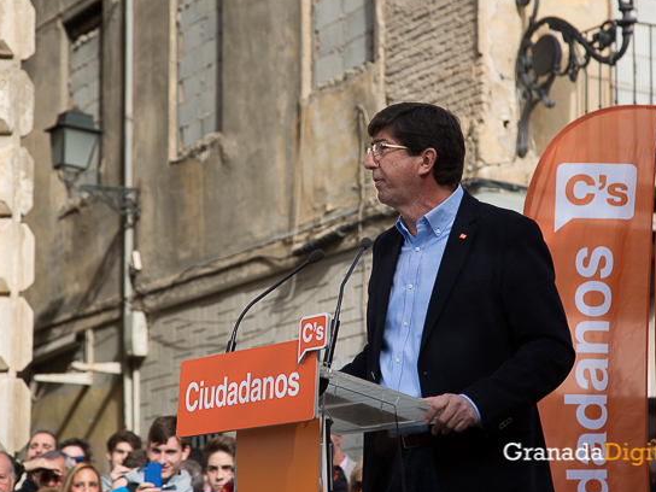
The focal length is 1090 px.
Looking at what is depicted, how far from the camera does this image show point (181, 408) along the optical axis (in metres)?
3.20

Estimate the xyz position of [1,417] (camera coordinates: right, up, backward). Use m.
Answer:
(-1.73, -0.91, -5.80)

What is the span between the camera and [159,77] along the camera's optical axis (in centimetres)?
1378

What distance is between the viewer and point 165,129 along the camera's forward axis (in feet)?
44.3

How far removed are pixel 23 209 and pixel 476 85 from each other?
4615 millimetres

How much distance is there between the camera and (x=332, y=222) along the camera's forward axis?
1078cm

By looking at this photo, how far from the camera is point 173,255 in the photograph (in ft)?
43.6

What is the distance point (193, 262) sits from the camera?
12.9m

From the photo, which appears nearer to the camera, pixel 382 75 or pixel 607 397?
pixel 607 397

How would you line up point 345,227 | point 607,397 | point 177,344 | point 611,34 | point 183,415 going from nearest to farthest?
point 183,415, point 607,397, point 611,34, point 345,227, point 177,344

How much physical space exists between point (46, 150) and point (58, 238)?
1.45 meters

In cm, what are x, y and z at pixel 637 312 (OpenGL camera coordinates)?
(147, -32, -520)

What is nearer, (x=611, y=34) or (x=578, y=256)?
(x=578, y=256)

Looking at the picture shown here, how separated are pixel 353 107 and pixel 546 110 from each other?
1.98 m

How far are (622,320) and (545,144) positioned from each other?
4.53 meters

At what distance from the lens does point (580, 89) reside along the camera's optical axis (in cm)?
960

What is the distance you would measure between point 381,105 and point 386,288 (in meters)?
7.09

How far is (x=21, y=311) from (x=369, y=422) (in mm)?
3348

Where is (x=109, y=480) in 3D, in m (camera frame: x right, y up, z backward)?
(-1.60, -1.71, -7.99)

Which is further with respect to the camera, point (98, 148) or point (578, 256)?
point (98, 148)

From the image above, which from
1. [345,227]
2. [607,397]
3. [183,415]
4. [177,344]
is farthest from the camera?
[177,344]

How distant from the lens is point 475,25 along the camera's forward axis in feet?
30.8

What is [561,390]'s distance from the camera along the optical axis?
5153 millimetres
